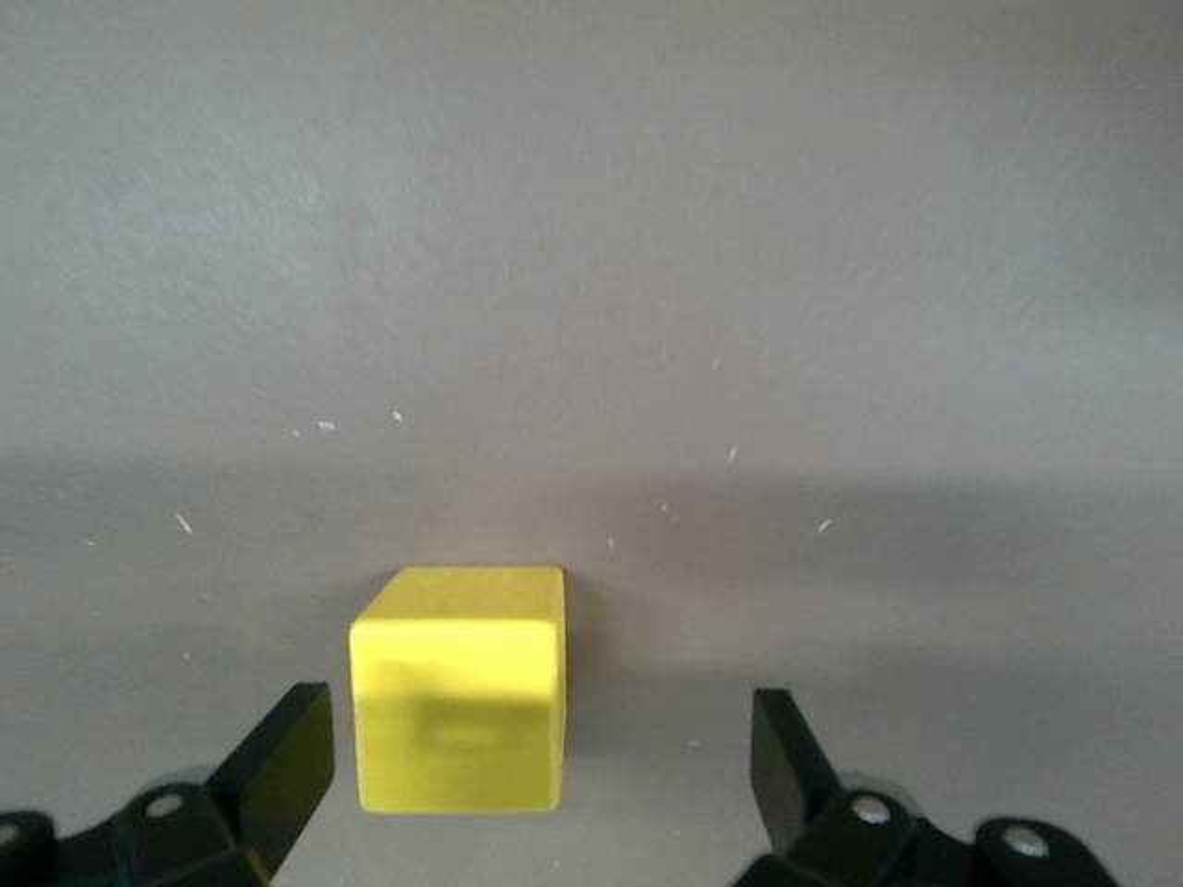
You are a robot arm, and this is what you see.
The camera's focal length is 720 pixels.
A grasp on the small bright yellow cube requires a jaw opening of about 5 centimeters.
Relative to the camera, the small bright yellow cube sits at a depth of 18 centimeters.
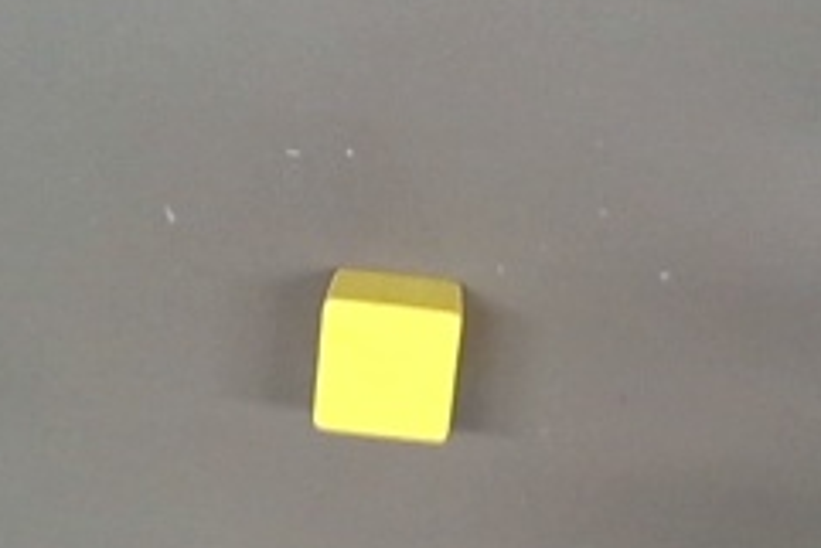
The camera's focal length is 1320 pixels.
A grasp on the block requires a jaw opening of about 5 centimeters.
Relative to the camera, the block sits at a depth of 48 centimeters.
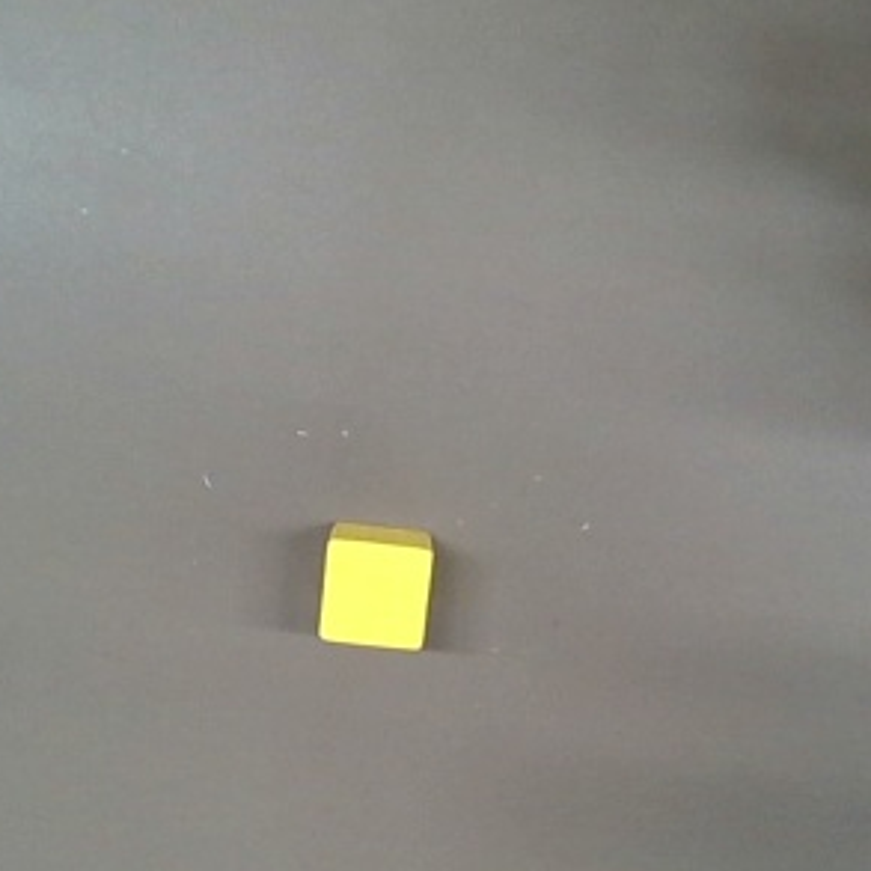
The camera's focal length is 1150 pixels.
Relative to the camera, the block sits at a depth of 55 centimeters.
